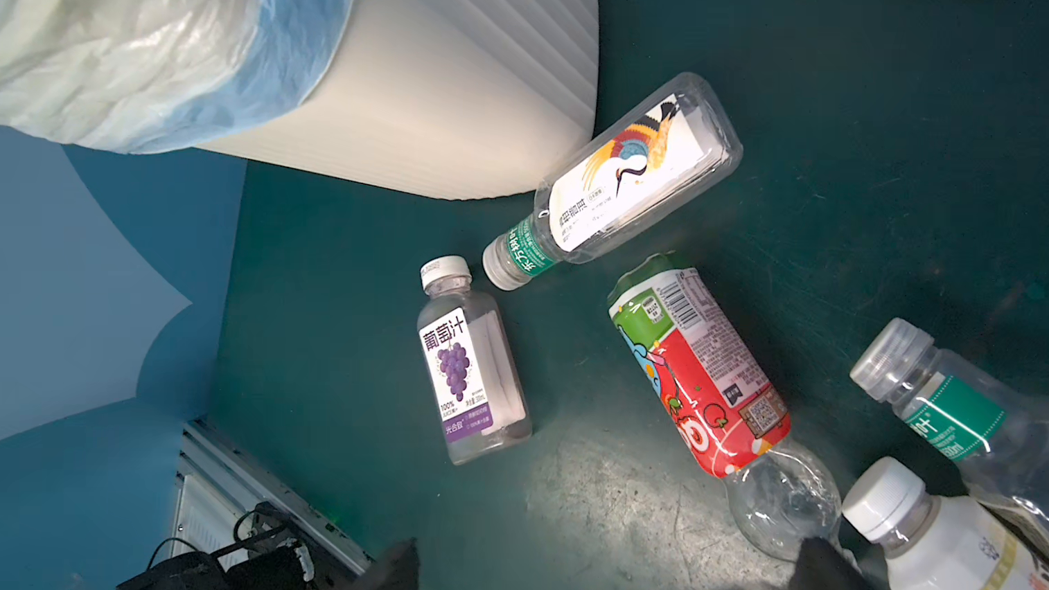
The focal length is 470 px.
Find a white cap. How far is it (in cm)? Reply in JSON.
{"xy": [884, 494], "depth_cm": 23.6}
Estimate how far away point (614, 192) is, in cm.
28.3
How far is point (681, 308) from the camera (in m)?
0.275
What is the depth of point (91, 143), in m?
0.187
